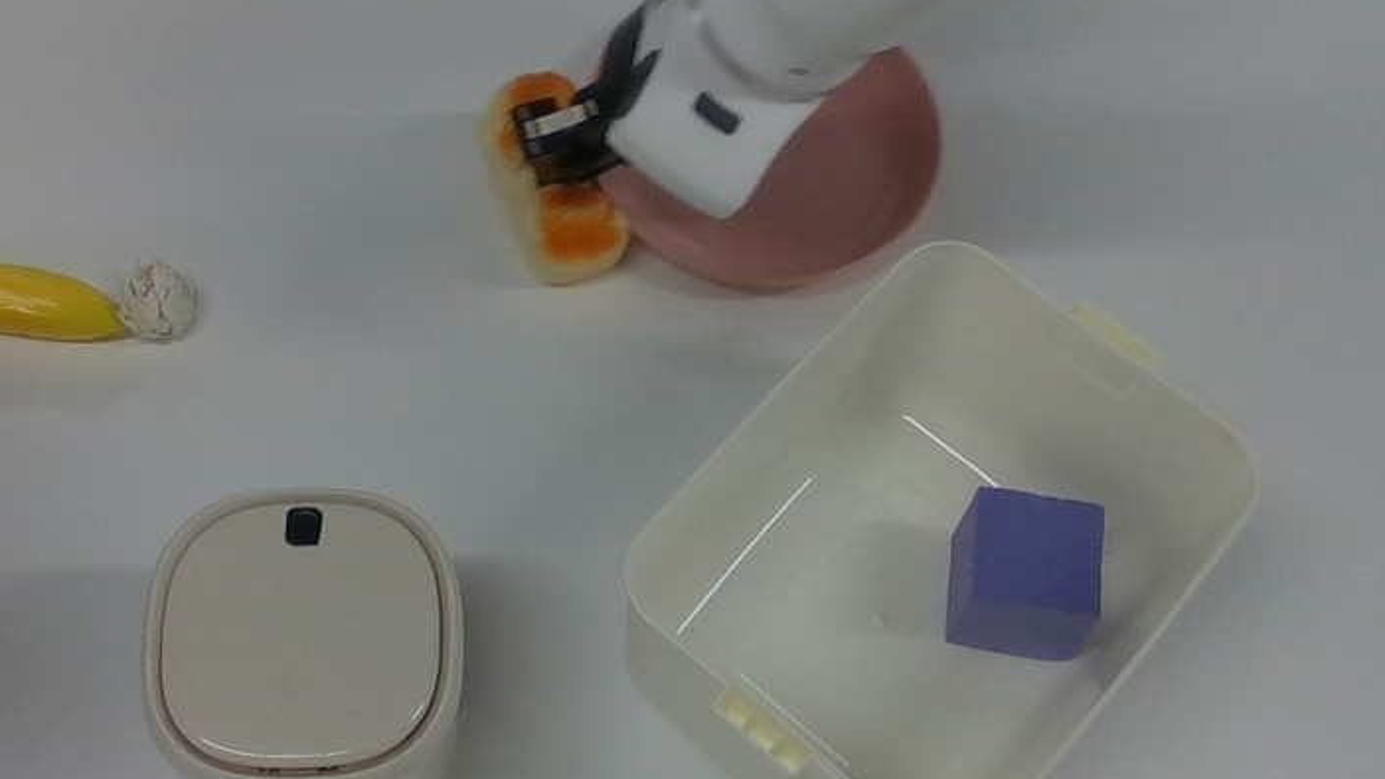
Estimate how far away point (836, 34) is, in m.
0.68
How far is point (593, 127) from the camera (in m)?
0.83
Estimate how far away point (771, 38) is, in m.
0.71
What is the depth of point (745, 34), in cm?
71.5
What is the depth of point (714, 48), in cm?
72.9
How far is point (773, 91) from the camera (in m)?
0.73
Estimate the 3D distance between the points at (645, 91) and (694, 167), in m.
0.04
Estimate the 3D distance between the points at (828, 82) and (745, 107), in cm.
3.6
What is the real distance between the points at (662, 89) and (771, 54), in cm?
4.7
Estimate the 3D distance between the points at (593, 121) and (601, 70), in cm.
2.5
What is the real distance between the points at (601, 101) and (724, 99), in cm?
8.6
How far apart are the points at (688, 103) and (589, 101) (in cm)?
10.5
